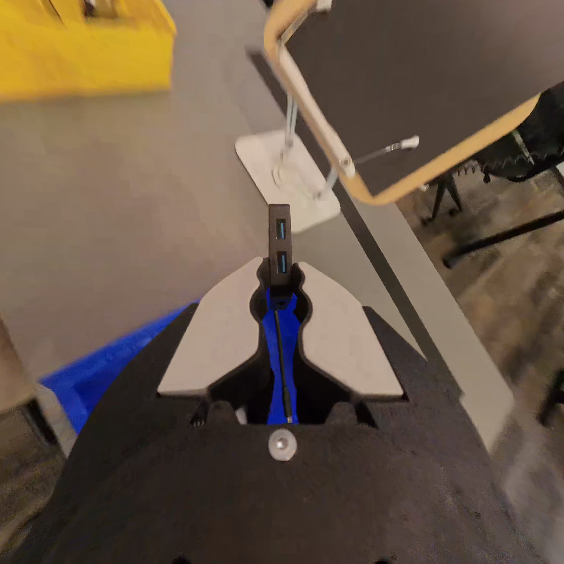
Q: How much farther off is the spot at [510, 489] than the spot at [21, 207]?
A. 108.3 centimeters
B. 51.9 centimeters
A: A. 108.3 centimeters
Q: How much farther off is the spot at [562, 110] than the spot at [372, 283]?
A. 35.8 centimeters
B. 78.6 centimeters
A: B. 78.6 centimeters
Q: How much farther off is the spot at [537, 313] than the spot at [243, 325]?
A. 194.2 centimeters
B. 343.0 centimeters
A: A. 194.2 centimeters
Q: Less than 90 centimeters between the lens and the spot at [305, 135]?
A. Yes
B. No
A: A. Yes
